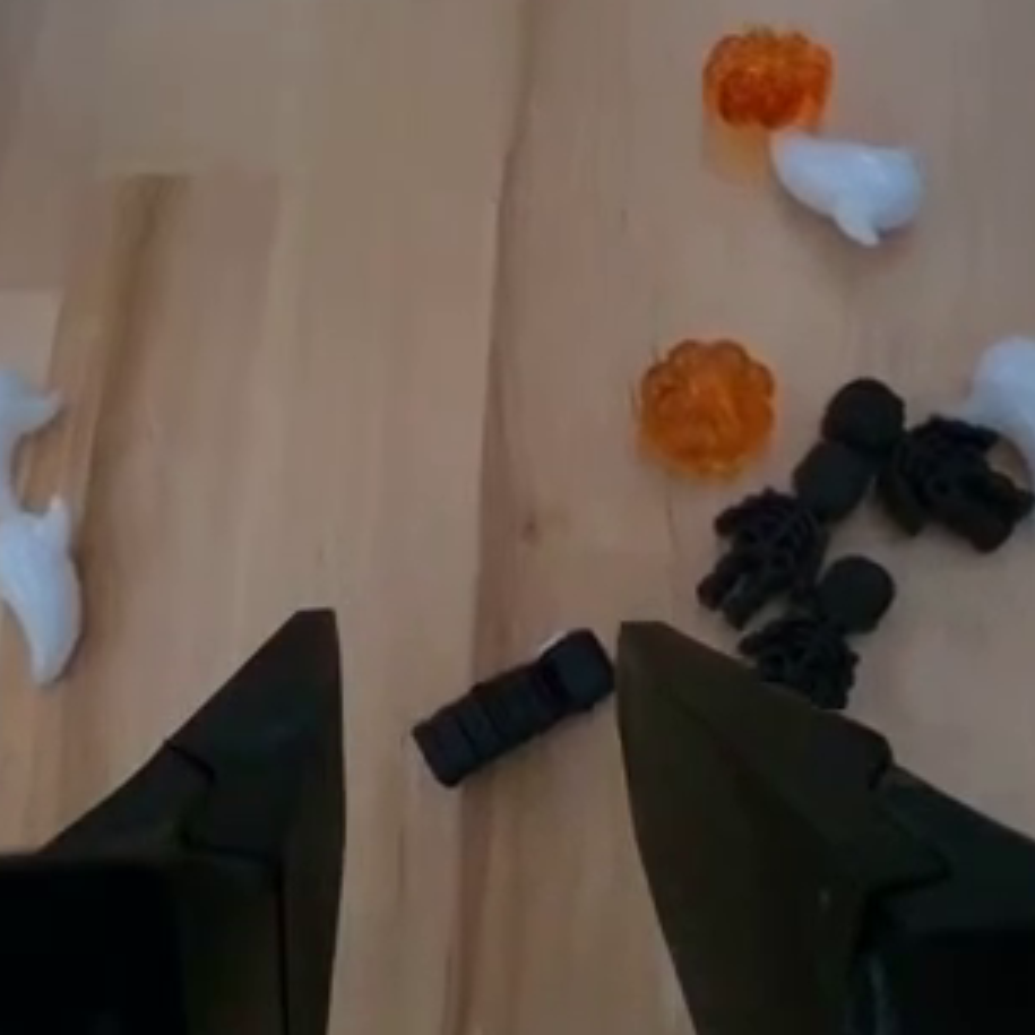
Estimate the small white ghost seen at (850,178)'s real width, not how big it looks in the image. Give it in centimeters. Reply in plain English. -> Probably around 1.5 cm.
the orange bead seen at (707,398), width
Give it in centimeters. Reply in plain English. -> It's about 2.2 cm across.
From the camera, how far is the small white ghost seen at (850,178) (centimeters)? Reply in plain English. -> 19.0 cm, roughly.
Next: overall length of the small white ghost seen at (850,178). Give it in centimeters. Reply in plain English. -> Approximately 2.4 cm.
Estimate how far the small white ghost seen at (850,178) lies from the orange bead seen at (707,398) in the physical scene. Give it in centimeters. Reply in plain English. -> Around 4.7 cm, point to point.
